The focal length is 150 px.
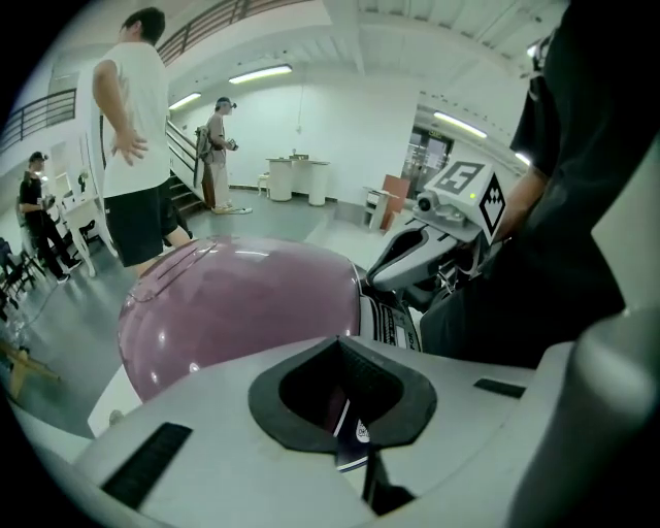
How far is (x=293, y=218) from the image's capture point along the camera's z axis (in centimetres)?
214.6

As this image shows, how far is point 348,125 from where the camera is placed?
6.932 ft

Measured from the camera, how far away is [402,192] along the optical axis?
2460mm

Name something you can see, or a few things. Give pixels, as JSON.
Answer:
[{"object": "lid", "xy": [232, 305]}]

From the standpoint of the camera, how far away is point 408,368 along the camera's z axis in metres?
0.063

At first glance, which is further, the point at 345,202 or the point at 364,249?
the point at 345,202

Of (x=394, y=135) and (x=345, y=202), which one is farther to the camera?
(x=345, y=202)

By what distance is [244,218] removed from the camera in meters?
1.966

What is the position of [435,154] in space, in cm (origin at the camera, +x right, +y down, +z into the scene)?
(299.4, -317.5, 354.2)

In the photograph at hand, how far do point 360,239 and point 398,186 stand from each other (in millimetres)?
1223

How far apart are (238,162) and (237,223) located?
2.101 m

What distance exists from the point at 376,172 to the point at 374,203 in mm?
657

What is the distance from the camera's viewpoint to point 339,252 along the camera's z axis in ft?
6.614

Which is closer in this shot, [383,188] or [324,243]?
[324,243]

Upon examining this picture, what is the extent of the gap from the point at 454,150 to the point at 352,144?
3.361 meters

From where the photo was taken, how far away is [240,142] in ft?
8.237

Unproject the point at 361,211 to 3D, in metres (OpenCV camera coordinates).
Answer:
(0.528, -0.958, 2.877)

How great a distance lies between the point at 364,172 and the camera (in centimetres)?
253.1
